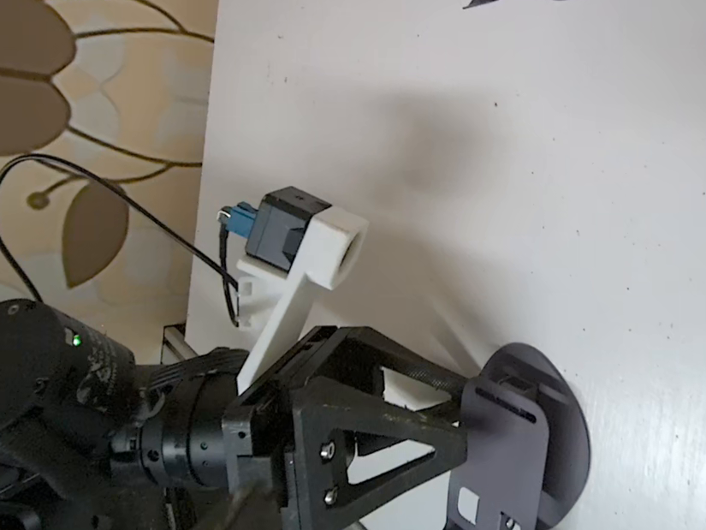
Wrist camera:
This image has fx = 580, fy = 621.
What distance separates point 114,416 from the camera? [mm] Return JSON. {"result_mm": 325}
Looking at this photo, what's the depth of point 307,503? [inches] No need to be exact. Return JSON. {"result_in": 12}
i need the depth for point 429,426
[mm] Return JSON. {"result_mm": 298}
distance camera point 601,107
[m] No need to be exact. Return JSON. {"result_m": 0.25}
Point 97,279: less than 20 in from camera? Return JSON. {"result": false}
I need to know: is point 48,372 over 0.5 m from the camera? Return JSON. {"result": false}
